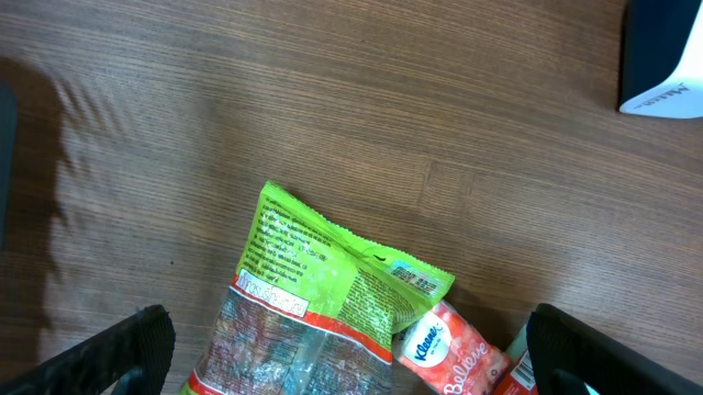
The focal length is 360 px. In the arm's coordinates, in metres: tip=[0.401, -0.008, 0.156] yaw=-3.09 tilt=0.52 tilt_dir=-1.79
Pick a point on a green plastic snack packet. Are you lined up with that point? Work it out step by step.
Green plastic snack packet: at (331, 291)
Where the gripper would land: (319, 260)
Offset right in the image ≈ 0.007 m
Offset up in the image ≈ -0.018 m
Image right, in the arm's axes = (cos(yaw), sin(yaw)) = (cos(-3.09), sin(-3.09)) = (-0.999, -0.052)
Image up, in the arm's axes = (-sin(yaw), cos(yaw)) = (0.052, -0.999)
Move = offset right × image right + offset up × image up = 0.007 × (-0.999, -0.052) + (-0.018) × (0.052, -0.999) = (-0.008, 0.018) m
New position = tip + move = (0.401, -0.008) + (-0.008, 0.018) = (0.393, 0.010) m
Distance to move = √((-0.008)² + 0.018²) = 0.01970 m
Lined up (within 0.02 m)? 0.01970 < 0.02, so yes
